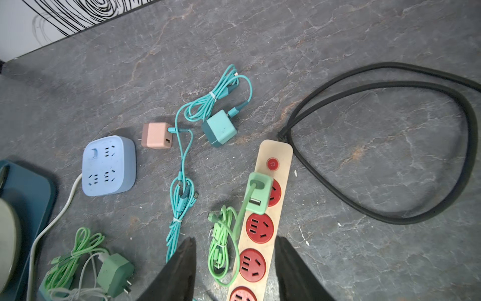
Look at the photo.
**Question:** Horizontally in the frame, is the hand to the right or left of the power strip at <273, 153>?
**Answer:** left

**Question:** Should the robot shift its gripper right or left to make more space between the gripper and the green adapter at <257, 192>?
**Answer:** left

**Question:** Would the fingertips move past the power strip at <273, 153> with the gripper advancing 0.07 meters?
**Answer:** no

